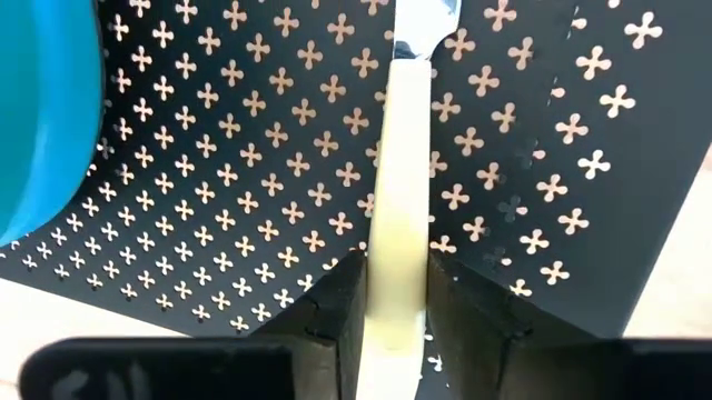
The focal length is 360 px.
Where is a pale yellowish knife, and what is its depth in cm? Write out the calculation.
Position in the image: (401, 145)
Opposite edges: (375, 196), (428, 202)
Size in pixels = √((428 - 375)² + (202 - 196)²) = 53 px
True size ≈ 1.4 cm
Distance from the camera = focal length × true size / size in pixels = 360 × 1.4 / 53 = 9.5 cm
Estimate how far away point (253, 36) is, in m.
0.105
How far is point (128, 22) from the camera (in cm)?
11.3
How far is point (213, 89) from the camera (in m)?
0.113
